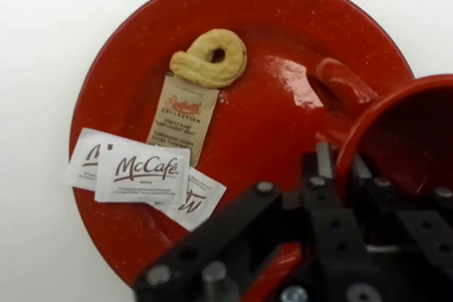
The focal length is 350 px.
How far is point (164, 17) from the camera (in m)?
0.25
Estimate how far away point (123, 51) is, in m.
0.25
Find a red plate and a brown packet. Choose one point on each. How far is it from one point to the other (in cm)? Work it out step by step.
Red plate: at (247, 0), depth ≈ 25.0 cm
Brown packet: at (182, 121), depth ≈ 26.6 cm
Difference across the image ≈ 9.9 cm
Depth difference = 26.6 - 25.0 = 1.6 cm
Straight-line distance = sqrt(difference across the image^2 + depth difference^2) = sqrt(9.9^2 + 1.6^2) = 10.0 cm
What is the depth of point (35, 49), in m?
0.27
